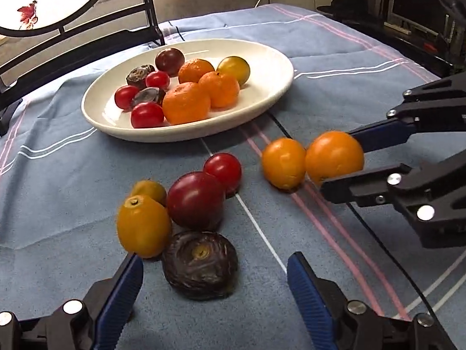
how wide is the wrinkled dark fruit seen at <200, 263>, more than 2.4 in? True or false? False.
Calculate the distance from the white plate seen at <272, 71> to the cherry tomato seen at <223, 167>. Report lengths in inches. The distance is about 7.3 in.
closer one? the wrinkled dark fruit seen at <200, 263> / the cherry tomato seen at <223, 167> The nearer one is the wrinkled dark fruit.
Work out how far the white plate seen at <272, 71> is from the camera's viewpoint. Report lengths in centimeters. That's 28.9 cm.
